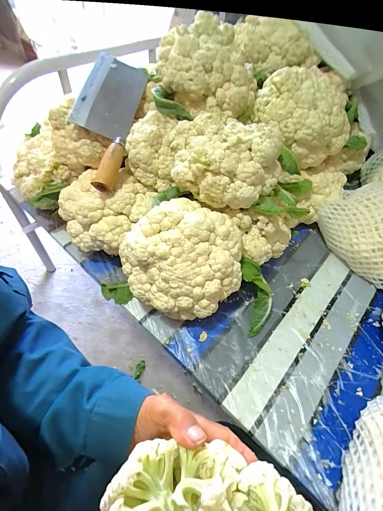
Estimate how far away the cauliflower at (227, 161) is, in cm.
43.7
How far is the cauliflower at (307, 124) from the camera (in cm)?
53.0
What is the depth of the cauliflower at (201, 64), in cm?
49.6
